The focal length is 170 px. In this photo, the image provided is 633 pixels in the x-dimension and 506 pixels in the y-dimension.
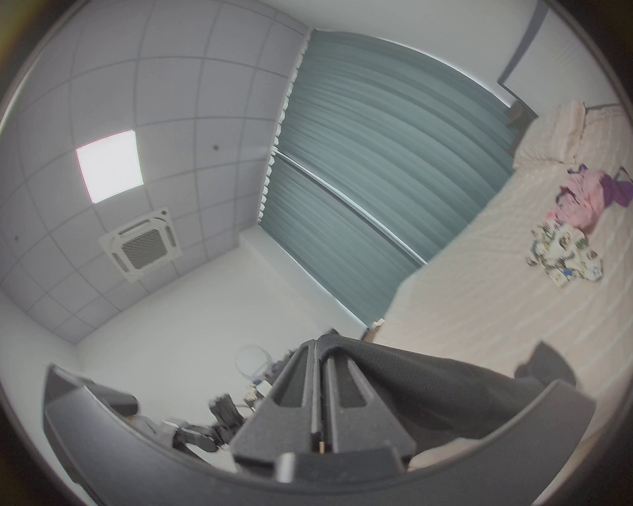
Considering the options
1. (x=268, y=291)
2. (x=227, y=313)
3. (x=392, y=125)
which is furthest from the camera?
(x=268, y=291)

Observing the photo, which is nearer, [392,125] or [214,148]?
[392,125]

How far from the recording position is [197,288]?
256.6cm

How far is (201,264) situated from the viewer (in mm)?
2839

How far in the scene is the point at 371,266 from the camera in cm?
226.5

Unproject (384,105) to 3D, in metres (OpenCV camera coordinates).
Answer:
(0.675, -1.459, 1.292)

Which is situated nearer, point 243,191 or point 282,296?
point 243,191

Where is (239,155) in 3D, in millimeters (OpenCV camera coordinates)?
(-1045, -1337, 2018)

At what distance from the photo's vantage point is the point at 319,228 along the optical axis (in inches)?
99.54

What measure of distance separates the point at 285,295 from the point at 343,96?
3.068 metres

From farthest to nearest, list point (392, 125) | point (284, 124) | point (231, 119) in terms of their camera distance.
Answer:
point (284, 124) → point (231, 119) → point (392, 125)

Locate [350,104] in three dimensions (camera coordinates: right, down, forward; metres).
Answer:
(0.369, -1.606, 1.464)

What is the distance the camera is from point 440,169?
1284 millimetres

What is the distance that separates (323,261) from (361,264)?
666 millimetres

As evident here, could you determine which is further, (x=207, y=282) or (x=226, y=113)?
(x=207, y=282)

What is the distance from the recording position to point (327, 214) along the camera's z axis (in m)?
2.322

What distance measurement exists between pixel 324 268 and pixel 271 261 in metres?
0.973

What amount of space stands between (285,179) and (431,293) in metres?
2.391

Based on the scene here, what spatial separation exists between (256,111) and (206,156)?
33.46 inches

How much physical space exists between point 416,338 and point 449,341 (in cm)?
25.2

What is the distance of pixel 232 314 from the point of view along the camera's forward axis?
8.321 ft

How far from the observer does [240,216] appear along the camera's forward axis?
114.25 inches

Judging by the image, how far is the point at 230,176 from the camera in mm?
2155
